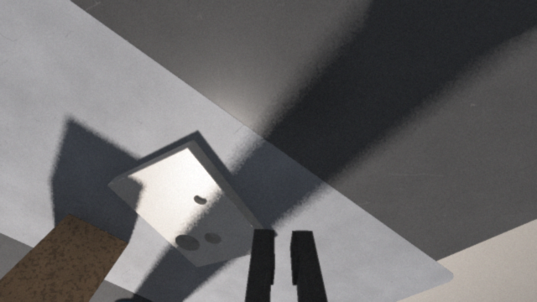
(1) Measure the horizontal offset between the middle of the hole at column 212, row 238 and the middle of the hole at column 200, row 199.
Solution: 2 in
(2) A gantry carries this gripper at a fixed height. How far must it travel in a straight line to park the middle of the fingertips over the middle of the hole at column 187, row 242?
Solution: 5 in
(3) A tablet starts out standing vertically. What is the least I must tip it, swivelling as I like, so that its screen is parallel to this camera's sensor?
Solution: 56 degrees
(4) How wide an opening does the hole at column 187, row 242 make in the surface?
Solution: 1 in
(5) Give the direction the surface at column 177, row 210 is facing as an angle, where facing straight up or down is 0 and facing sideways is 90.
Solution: 0 degrees
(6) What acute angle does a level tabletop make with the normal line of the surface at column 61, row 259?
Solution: 0 degrees
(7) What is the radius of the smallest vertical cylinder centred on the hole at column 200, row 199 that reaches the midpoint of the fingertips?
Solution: 3 in
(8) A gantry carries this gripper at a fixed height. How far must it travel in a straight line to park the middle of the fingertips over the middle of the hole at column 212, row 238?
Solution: 4 in
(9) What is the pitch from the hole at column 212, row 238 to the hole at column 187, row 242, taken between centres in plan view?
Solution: 1 in
